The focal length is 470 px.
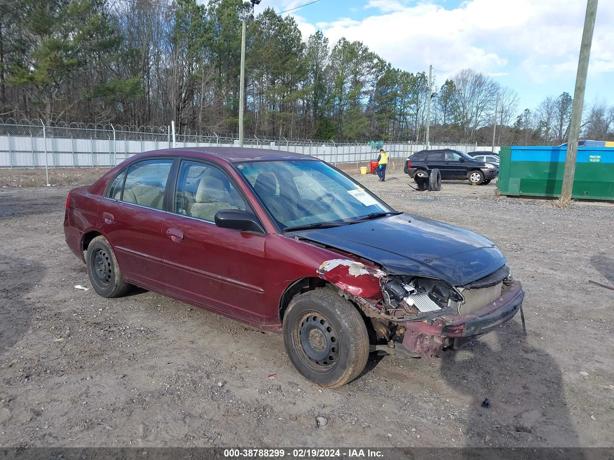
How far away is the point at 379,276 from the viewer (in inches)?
121

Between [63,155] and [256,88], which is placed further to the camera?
[256,88]

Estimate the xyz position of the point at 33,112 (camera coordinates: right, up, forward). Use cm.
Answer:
(-1926, 829, 3291)

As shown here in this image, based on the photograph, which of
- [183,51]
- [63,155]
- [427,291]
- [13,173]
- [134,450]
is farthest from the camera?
[183,51]

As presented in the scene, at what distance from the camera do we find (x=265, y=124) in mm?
51500

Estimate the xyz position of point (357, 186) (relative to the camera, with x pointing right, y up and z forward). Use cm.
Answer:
(52, 45, 479)

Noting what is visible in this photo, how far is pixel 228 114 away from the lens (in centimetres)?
4547

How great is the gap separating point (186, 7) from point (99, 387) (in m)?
43.5

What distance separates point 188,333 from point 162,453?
1705mm

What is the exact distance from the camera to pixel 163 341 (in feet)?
13.5

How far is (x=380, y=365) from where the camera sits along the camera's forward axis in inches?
149

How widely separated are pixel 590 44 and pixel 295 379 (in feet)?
49.6

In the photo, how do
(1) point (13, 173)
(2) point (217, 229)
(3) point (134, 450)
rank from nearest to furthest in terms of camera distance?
(3) point (134, 450), (2) point (217, 229), (1) point (13, 173)

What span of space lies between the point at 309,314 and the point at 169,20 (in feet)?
152

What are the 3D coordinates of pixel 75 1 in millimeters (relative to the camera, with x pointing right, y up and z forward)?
(-14762, 14579, 29844)

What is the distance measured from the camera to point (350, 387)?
342 centimetres

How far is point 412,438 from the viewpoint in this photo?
2.85m

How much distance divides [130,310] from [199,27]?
137 feet

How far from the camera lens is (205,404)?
3145mm

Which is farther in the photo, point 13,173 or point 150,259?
point 13,173

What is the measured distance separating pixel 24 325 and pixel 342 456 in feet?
10.8

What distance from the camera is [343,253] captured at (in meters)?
3.28

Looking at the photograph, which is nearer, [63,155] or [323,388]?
[323,388]
